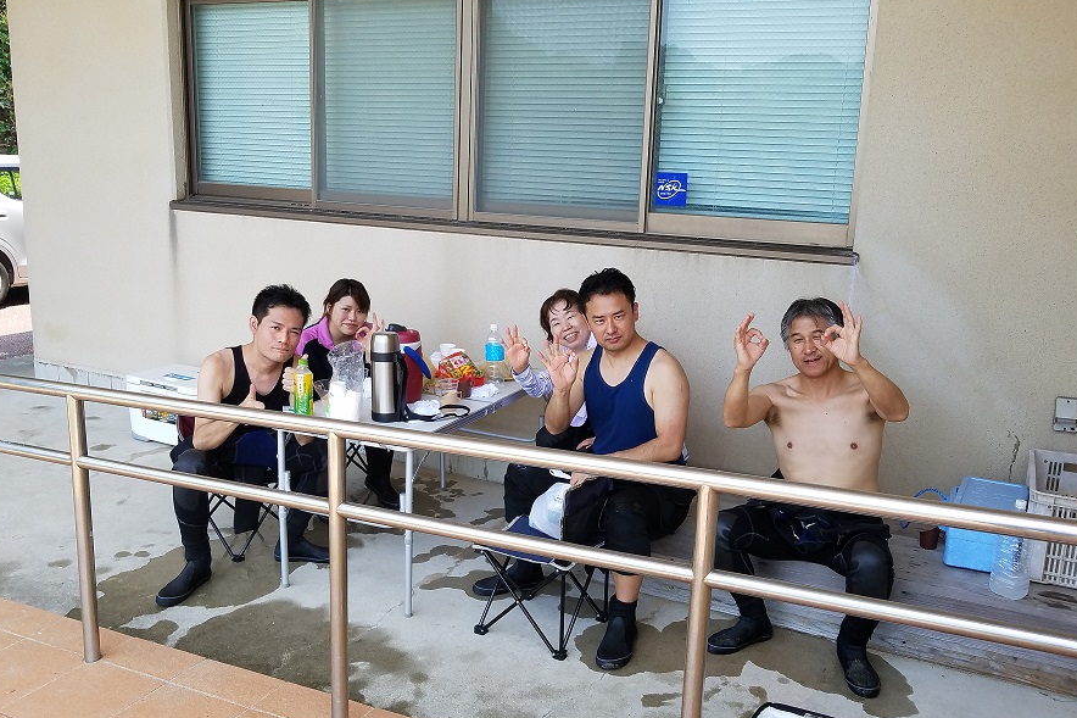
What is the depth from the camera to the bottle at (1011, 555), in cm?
292.0
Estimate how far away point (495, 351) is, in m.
3.79
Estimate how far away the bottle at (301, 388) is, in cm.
323.5
